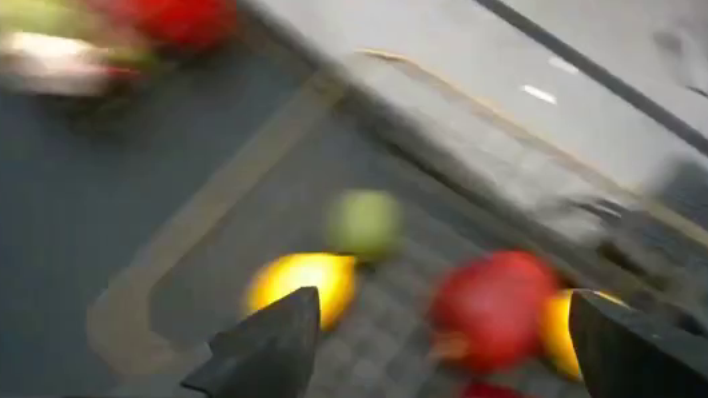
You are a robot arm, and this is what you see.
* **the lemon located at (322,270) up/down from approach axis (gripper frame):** Down by 3.0 inches
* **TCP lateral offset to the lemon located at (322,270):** Left by 2.8 inches
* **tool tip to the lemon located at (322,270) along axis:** 7.1 inches
